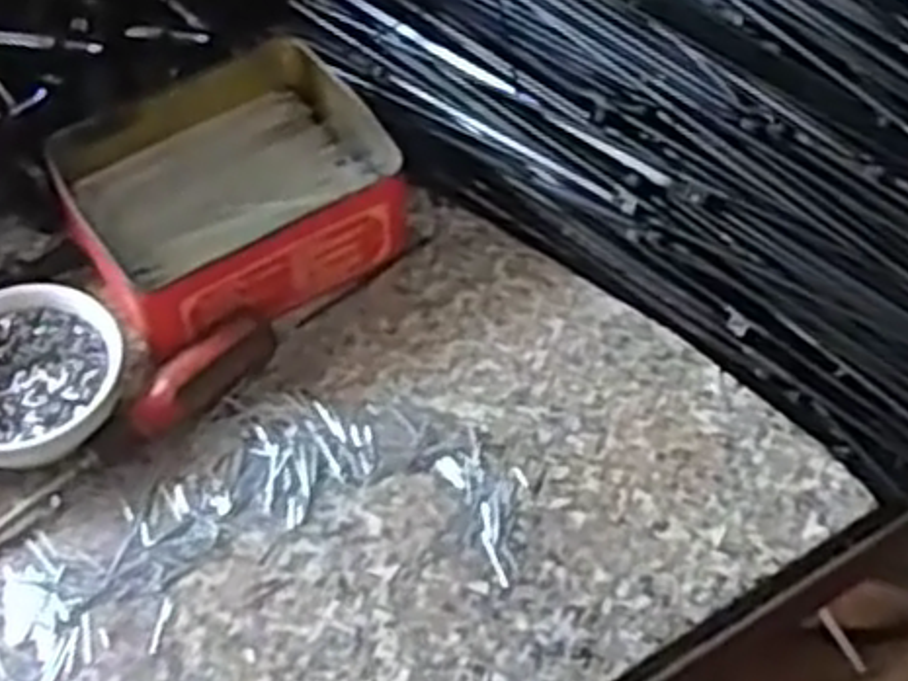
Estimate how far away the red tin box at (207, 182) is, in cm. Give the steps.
Edge pixels: (91, 267), (386, 132)
True size ~ 13.3 cm
Apparent size = sqrt((386 - 91)**2 + (267 - 132)**2) = 324 px
Focal length ~ 1300 px
Depth = focal length * true size / apparent size = 1300 * 13.3 / 324 = 53.4 cm
